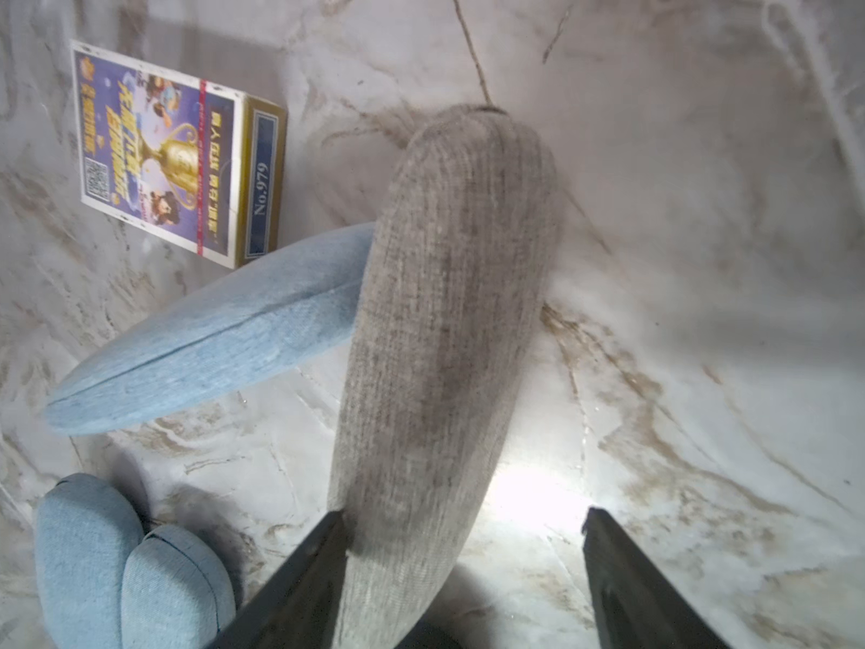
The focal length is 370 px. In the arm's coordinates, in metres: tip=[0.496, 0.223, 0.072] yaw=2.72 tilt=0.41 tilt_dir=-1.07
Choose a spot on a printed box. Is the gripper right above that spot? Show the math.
Printed box: at (181, 143)
Spot straight below the gripper: (513, 434)
Offset right in the image ~ -0.123 m
Offset up in the image ~ 0.101 m
Image right, in the arm's axes = (cos(yaw), sin(yaw)) = (cos(2.72), sin(2.72)) = (-0.912, 0.409)
Image up, in the arm's axes = (-sin(yaw), cos(yaw)) = (-0.409, -0.912)
Move = offset right * image right + offset up * image up = -0.123 * (-0.912, 0.409) + 0.101 * (-0.409, -0.912) = (0.071, -0.142) m
Target = tip + move = (0.496, 0.223) + (0.071, -0.142) = (0.567, 0.081) m
Distance to move = sqrt(0.071**2 + (-0.142)**2) = 0.159 m
Lined up (within 0.02 m)? 0.159 >= 0.02, so no
